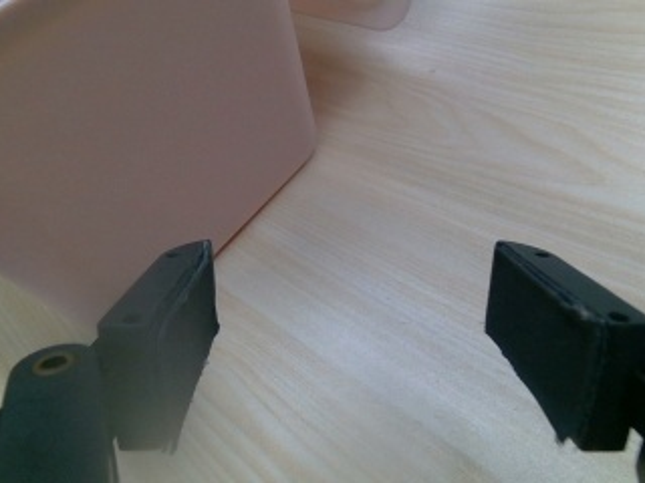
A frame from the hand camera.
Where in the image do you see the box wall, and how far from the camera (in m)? column 89, row 151, 0.129 m
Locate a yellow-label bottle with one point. I'd need a view that shows the yellow-label bottle, and this one doesn't.
